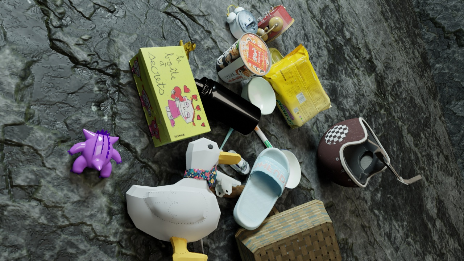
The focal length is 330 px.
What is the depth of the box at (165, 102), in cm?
78.4
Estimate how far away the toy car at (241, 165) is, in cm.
91.6
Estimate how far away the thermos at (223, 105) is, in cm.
87.6
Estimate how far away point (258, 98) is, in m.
0.97
